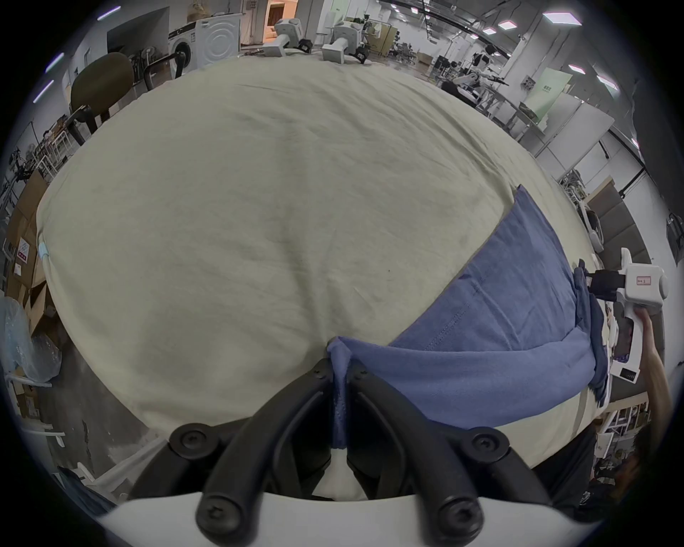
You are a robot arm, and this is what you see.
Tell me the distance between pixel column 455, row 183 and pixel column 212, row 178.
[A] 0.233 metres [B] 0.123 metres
A
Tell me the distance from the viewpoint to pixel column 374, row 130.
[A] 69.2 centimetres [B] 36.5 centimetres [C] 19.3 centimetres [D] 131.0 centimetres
C
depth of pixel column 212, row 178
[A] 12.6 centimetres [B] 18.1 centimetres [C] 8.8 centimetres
A
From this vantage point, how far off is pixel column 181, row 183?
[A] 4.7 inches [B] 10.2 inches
A
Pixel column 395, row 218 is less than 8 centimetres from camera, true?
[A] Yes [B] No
B
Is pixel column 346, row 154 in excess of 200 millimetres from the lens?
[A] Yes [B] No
B
